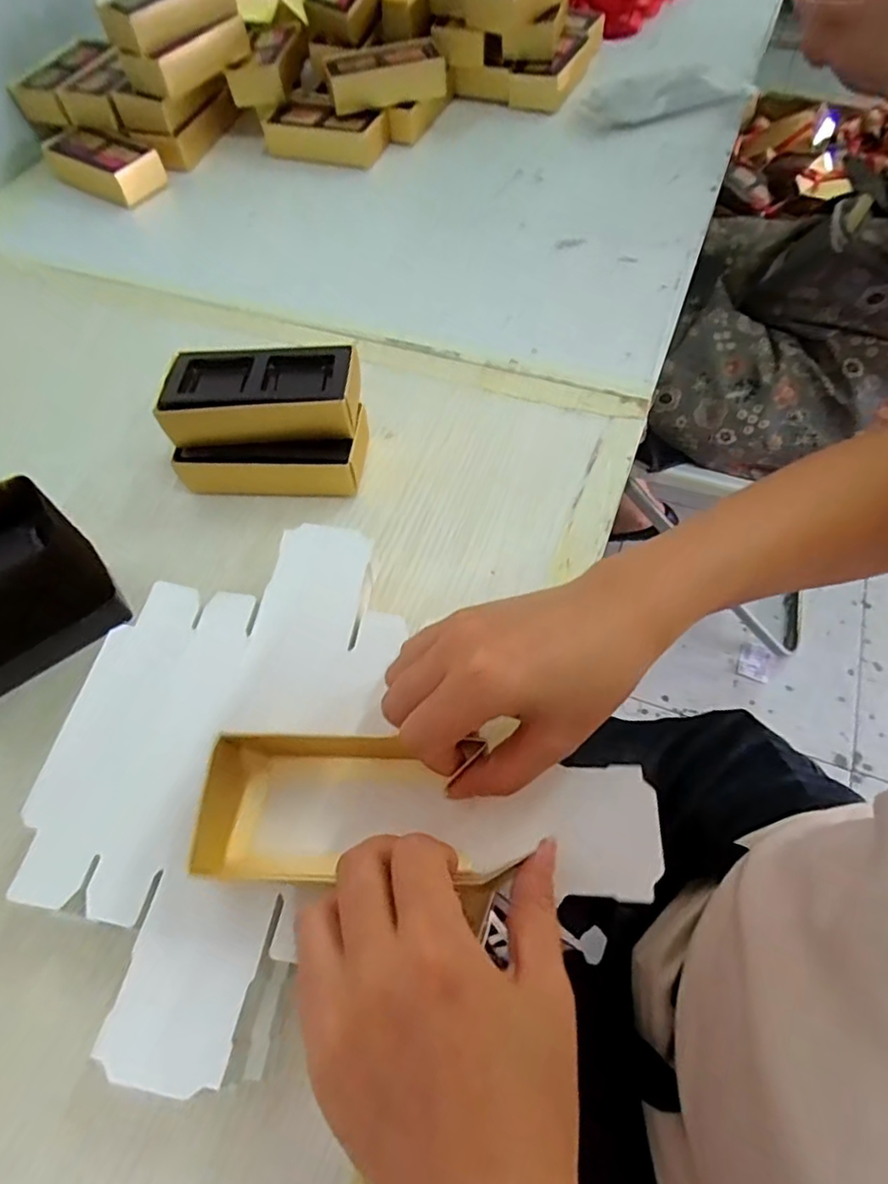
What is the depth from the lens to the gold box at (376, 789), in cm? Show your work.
Edge pixels: (197, 810), (664, 866)
True span across the view ≈ 19.7 cm
Span in the image = √((664 − 197)² + (866 − 810)²) = 470 px
Focal length ≈ 620 px
Depth = focal length × true span / span in the image = 620 × 19.7 / 470 = 26.0 cm
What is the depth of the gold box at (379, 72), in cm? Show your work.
Edge pixels: (328, 87), (446, 65)
True span across the view ≈ 12.0 cm
Span in the image = √((446 − 328)² + (87 − 65)²) = 120 px
Depth = focal length × true span / span in the image = 620 × 12.0 / 120 = 62.0 cm
